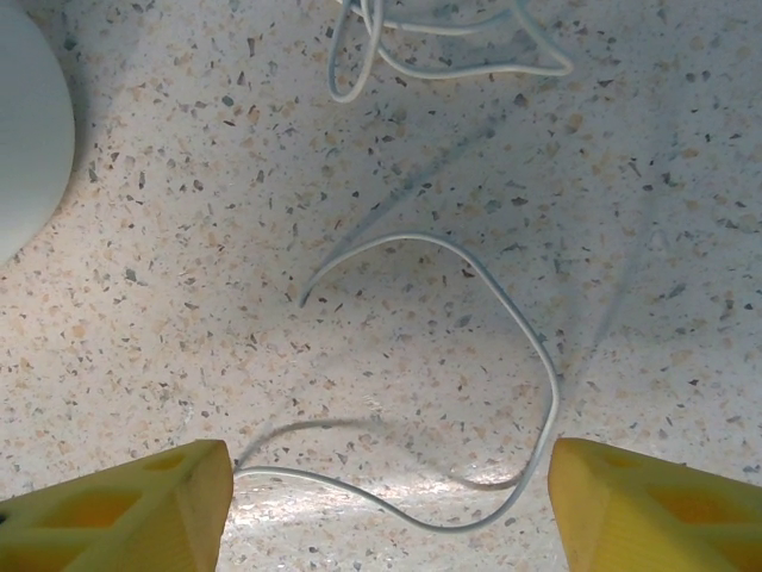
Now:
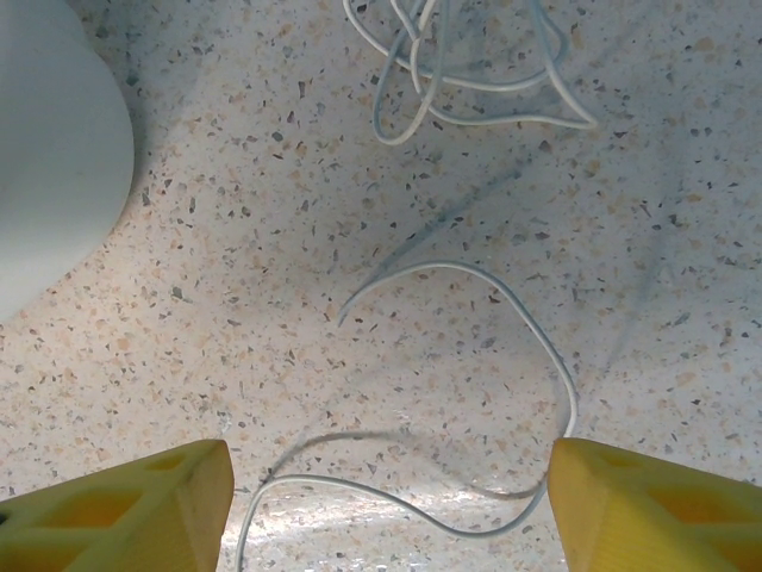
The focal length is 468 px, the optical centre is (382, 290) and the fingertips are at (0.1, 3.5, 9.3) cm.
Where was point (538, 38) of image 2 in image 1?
out of view
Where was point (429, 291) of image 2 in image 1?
[397, 266]
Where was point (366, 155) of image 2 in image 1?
[323, 118]
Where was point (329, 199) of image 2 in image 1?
[285, 168]
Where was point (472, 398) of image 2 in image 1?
[447, 382]
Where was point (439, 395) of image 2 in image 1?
[412, 379]
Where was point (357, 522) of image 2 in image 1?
[329, 515]
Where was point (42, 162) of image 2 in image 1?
out of view
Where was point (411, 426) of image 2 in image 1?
[382, 413]
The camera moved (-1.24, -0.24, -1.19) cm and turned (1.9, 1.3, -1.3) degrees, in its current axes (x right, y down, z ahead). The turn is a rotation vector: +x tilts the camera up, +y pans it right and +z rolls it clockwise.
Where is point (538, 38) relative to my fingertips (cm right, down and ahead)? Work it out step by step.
In image 1: out of view, so can't triangulate
Depth by eye ≈ 12.6 cm
Right of the camera ≈ 4.3 cm
Down from the camera ≈ -6.9 cm
Offset = (right, down, depth) - fingertips = (4.3, -6.9, 12.6) - (0.1, 3.5, 9.3) = (4.2, -10.4, 3.3) cm
Between the fingers? no
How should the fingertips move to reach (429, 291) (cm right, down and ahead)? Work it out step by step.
In image 1: (397, 266)
Lens distortion: small
Corrected for the turn = (397, 266) rotated by (-1.9, -1.3, 1.3) degrees = (387, 282)
Disparity in x = 387 - 429 = -42 px
Pixels from centre = 387 - 382 = 5 px
Depth = (focal length * move right - pixels from centre * move ahead) / disparity = (468 * (-1.24) - 5 * (-1.19)) / (-42) = (-580.32 - (-5.95)) / (-42) = -574.37 / (-42) = 13.7 cm
Right of the camera = (x - centre x) * depth / focal length = (429 - 382) * 13.7 / 468 = 1.4 cm
Down from the camera = (y - centre y) * depth / focal length = (291 - 290) * 13.7 / 468 = 0.0 cm
Offset = (right, down, depth) - fingertips = (1.4, 0.0, 13.7) - (0.1, 3.5, 9.3) = (1.3, -3.5, 4.4) cm
Between the fingers? no
